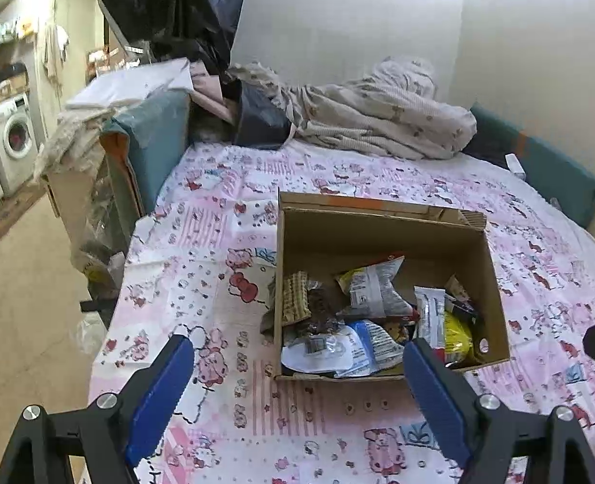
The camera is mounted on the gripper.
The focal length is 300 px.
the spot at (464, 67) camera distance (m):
1.399
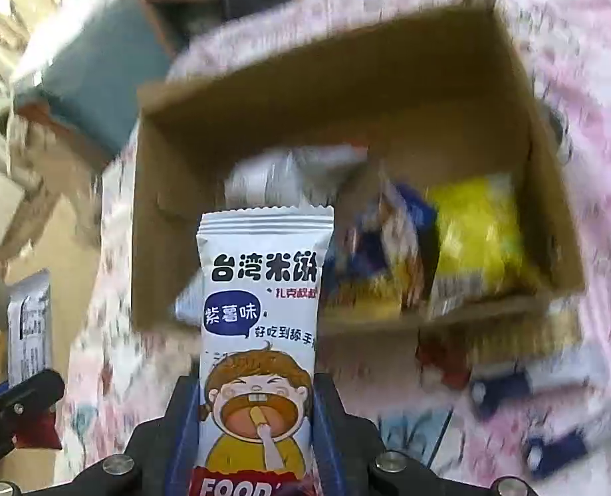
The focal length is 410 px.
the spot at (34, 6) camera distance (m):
2.440
